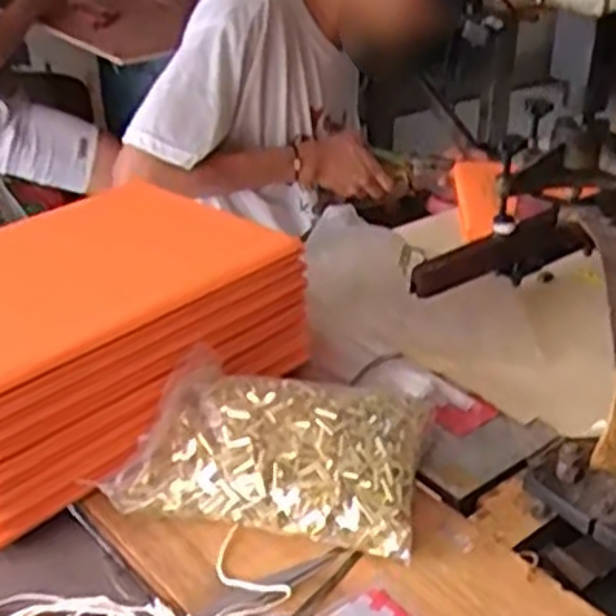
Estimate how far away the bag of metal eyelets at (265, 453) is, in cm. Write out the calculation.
Edge pixels: (98, 484), (411, 538)
Actual span ≈ 25.7 cm
Span in pixels = √((411 - 98)² + (538 - 484)²) = 318 px
Focal length ≈ 870 px
Distance = focal length · actual span / span in pixels = 870 · 25.7 / 318 = 70.3 cm
